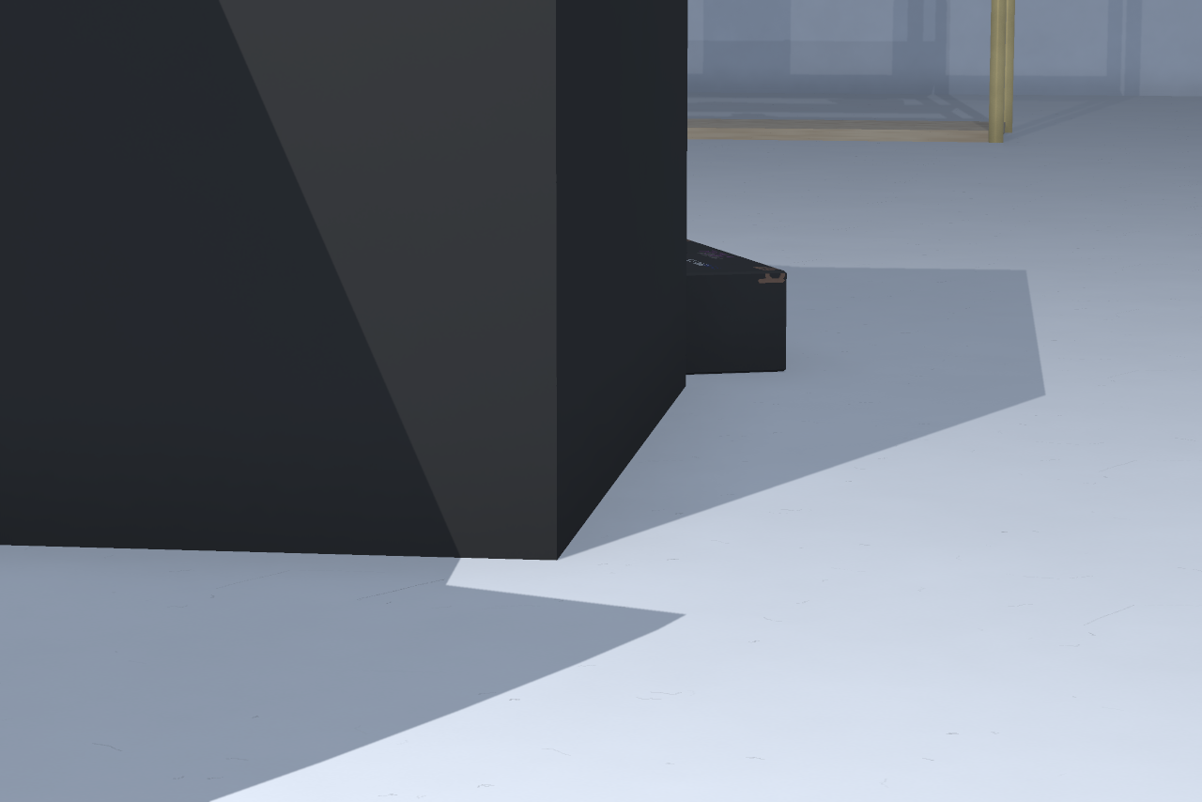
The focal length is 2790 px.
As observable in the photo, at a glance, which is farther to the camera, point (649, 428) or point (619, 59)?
point (649, 428)

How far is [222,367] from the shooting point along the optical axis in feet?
2.223

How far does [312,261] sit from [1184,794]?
0.903ft

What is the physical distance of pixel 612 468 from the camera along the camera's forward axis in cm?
77.4

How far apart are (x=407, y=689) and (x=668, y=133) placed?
1.245 feet

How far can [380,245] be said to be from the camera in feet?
2.192

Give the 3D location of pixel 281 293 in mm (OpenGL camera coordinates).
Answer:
(-77, 26, -673)

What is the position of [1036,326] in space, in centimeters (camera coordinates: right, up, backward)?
(17.7, 3.0, -113.7)

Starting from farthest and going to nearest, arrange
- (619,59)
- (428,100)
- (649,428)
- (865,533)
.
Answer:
1. (649,428)
2. (619,59)
3. (865,533)
4. (428,100)

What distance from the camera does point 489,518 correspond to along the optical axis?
0.674 metres

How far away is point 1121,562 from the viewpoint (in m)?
0.672

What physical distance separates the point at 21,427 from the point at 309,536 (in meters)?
0.077

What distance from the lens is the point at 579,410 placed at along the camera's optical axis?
0.708m

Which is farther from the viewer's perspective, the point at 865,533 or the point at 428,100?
the point at 865,533

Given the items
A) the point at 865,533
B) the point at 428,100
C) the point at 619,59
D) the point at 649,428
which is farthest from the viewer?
the point at 649,428

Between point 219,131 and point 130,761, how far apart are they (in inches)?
8.41

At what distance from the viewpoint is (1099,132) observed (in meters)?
2.636

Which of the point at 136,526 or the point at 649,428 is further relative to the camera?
the point at 649,428

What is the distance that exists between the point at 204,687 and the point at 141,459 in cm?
14.3

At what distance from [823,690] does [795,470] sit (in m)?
0.253

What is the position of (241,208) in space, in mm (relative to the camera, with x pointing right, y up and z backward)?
(-86, 46, -671)

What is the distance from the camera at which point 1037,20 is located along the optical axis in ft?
11.606

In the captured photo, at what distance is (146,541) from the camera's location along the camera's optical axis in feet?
2.253
